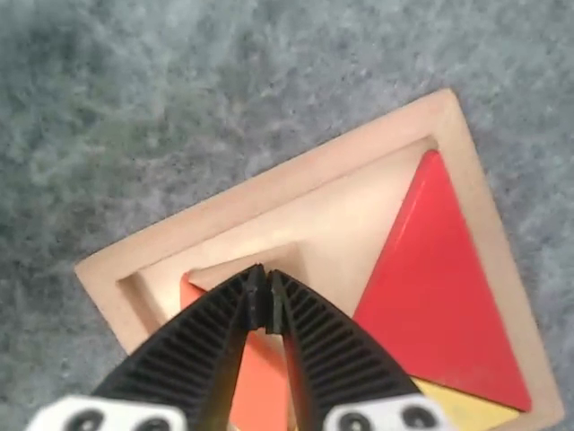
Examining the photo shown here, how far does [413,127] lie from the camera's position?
0.120m

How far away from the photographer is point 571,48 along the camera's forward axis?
0.396 feet

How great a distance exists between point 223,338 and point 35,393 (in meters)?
0.092

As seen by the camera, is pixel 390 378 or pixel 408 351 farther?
pixel 408 351

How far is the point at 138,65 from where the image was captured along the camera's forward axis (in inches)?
4.61

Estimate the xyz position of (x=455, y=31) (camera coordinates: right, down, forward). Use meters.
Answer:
(0.050, -0.052, 0.118)

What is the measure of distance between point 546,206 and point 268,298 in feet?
0.310

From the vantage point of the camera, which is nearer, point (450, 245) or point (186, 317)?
point (186, 317)

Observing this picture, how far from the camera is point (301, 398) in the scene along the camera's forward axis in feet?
0.288

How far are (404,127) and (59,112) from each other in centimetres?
10.1

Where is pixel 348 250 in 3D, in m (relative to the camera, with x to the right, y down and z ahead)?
(0.021, 0.013, 0.132)

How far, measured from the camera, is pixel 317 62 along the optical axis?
119 millimetres

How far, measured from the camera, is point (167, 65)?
0.385ft

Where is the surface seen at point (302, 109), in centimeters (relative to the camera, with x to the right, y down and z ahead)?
(0.6, -3.0, 12.2)

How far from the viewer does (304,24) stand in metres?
0.116

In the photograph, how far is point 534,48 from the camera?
0.395 ft

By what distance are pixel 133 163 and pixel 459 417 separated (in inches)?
5.37

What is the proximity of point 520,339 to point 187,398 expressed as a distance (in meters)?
0.111

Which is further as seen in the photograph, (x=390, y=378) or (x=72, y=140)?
(x=72, y=140)

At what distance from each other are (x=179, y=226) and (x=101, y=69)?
0.050 meters

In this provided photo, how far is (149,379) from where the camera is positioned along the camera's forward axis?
82mm
